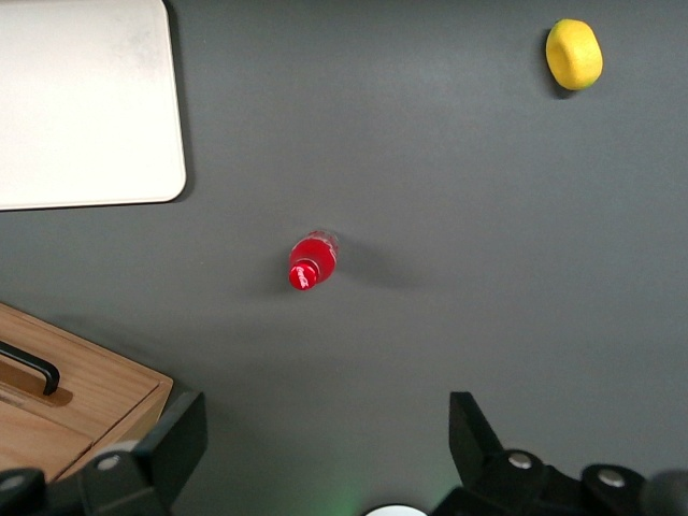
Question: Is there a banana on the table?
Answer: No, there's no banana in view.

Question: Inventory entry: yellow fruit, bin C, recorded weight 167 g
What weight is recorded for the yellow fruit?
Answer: 167 g

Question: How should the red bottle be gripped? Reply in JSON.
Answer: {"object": "red bottle", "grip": "around the body", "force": "gentle", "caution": "avoid knocking it over"}

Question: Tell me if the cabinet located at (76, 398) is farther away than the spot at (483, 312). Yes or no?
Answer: no

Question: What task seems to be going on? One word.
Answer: Picking

